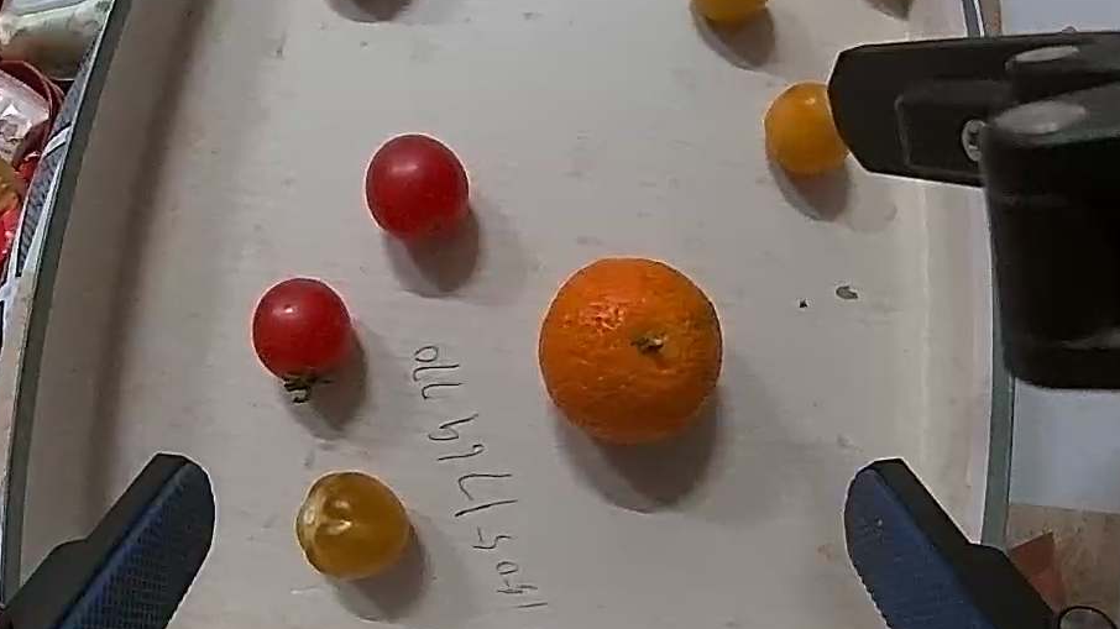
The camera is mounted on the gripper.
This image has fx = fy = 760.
From the camera's view, to reach the dark tomato near (418, 187), which way must the shallow white tray near (658, 622) travel horizontally?
left
Is the dark tomato near (418, 187) too wide to fit in a gripper that opens to 1 cm?
yep
Picture-wise, is the dark tomato near (418, 187) up or down from the shallow white tray near (658, 622)?
up
